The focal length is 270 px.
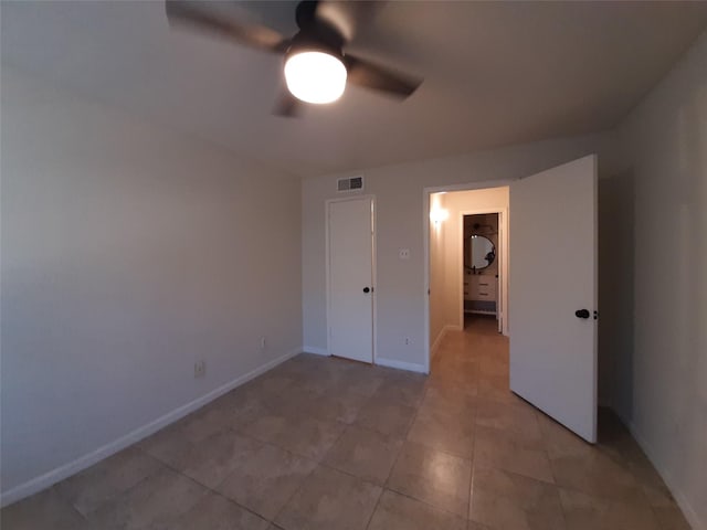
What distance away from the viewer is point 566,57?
54.6 inches

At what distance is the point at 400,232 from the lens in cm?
307

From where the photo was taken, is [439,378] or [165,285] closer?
[165,285]

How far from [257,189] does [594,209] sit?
291cm

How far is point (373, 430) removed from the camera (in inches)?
80.7

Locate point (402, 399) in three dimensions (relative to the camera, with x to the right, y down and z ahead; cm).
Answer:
(45, 123, 248)

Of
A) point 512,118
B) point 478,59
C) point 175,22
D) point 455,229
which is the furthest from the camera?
point 455,229

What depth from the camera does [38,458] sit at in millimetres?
1538

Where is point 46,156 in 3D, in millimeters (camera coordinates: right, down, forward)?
(-1764, -626, 1560)

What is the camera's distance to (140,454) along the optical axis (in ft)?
6.00

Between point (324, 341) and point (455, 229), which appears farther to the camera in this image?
point (455, 229)

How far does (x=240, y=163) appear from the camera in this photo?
106 inches

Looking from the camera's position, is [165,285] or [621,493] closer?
[621,493]

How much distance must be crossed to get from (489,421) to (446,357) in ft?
4.47

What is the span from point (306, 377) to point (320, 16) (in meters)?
2.91

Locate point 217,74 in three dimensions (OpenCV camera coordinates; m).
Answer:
(-0.76, -1.06, 1.51)

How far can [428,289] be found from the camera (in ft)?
9.71

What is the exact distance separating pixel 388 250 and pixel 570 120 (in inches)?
74.5

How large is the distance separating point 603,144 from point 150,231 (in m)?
3.66

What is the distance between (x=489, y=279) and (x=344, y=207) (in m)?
3.88

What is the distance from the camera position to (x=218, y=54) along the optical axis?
4.46 feet

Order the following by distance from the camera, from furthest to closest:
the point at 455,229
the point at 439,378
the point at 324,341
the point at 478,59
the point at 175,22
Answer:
the point at 455,229 > the point at 324,341 > the point at 439,378 > the point at 478,59 > the point at 175,22

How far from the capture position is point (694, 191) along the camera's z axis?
1350 mm
